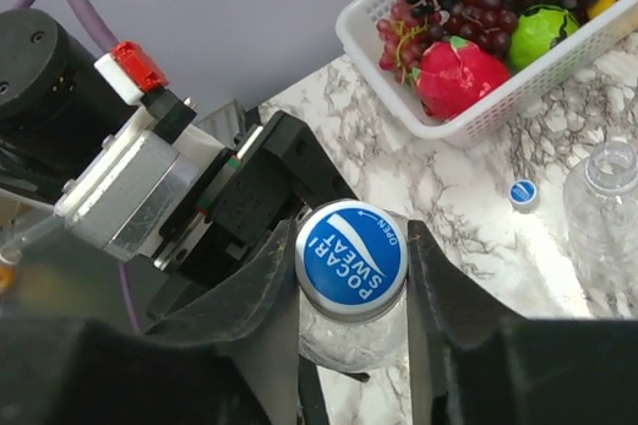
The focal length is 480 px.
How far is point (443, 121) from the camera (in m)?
0.553
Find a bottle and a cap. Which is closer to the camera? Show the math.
Bottle: at (610, 190), depth ≈ 29.2 cm
Cap: at (352, 245), depth ≈ 12.0 cm
Compare the depths: 12.0 < 29.2
Answer: cap
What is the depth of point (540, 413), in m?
0.033
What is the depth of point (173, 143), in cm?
18.7
